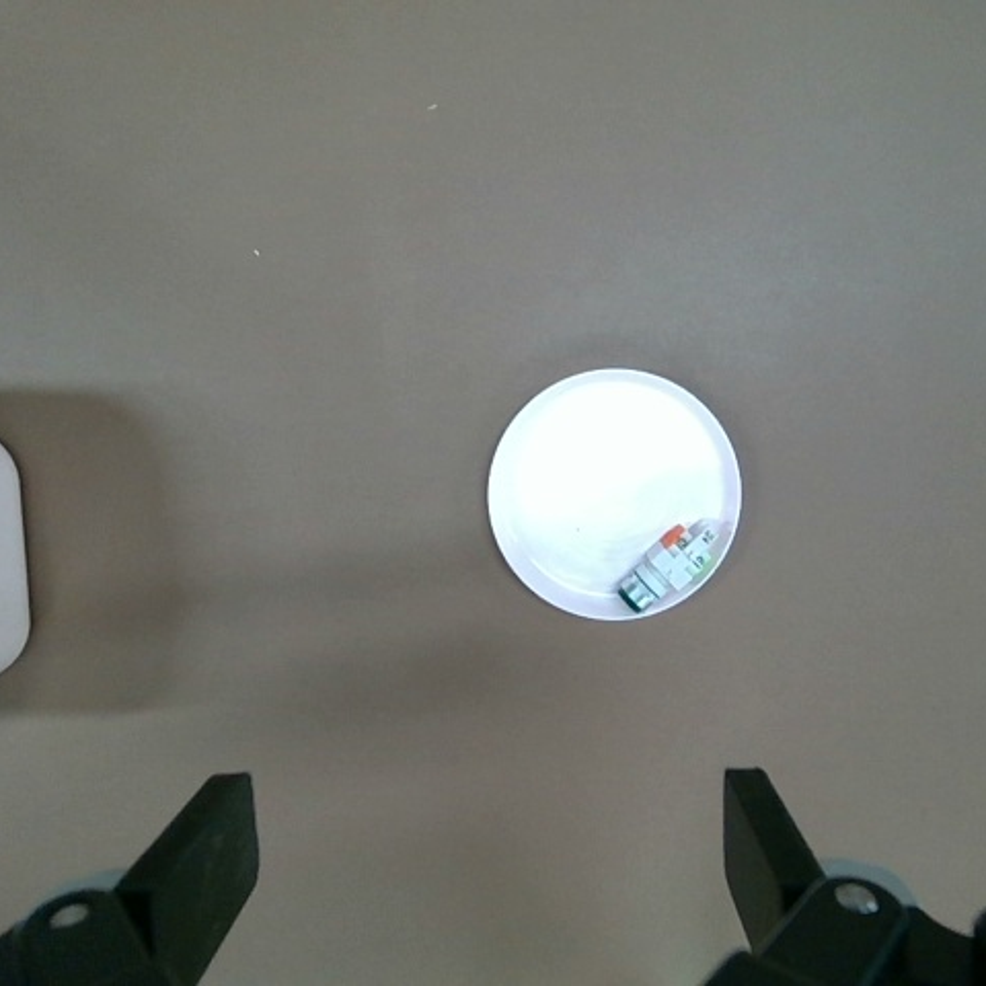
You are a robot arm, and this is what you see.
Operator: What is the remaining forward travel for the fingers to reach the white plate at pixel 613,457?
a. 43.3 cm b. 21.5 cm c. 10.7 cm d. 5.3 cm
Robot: a. 43.3 cm
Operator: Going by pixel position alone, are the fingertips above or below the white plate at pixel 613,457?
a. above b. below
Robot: b. below
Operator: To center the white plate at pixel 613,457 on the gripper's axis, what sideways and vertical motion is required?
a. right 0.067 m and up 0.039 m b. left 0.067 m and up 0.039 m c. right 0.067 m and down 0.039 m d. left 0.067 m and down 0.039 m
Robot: a. right 0.067 m and up 0.039 m
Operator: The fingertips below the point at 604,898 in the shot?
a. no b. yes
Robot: a. no
